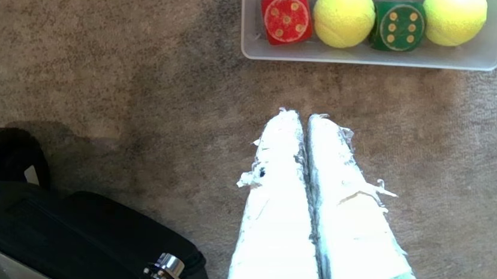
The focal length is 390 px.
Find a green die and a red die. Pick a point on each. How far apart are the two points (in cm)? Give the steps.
Green die: pixel (400, 16), depth ≈ 39.3 cm
Red die: pixel (285, 10), depth ≈ 39.4 cm
Difference across the image ≈ 11.8 cm
Depth difference = 39.4 - 39.3 = 0.1 cm
Distance = sqrt(difference across the image^2 + depth difference^2) = sqrt(11.8^2 + 0.1^2) = 11.8 cm
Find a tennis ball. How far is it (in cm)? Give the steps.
Position in the image: (344, 7)
Opposite edges: (313, 16), (374, 16)
Span in pixels = 374 - 313 = 61 px
Real span ≈ 6.3 cm
Distance from the camera = focal length * real span / span in pixels = 390 * 6.3 / 61 = 40.3 cm
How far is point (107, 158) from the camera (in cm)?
51.7
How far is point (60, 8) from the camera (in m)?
0.447
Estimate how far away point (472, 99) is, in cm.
48.1
